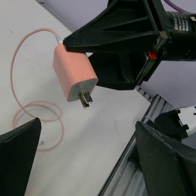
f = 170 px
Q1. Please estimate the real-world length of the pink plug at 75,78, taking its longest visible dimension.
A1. 5.6 cm

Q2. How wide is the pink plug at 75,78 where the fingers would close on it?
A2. 3.4 cm

